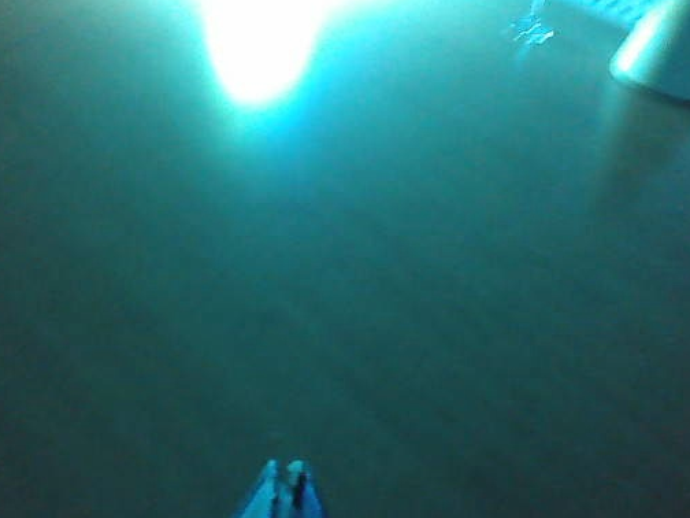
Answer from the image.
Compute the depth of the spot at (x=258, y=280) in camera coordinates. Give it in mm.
Looking through the camera, the spot at (x=258, y=280) is about 548 millimeters away.
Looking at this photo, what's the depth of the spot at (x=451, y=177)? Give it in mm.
The spot at (x=451, y=177) lies at roughly 707 millimeters from the camera.
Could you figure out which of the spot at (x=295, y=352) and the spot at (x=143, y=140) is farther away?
For the spot at (x=295, y=352) versus the spot at (x=143, y=140), the deeper object is the spot at (x=143, y=140).
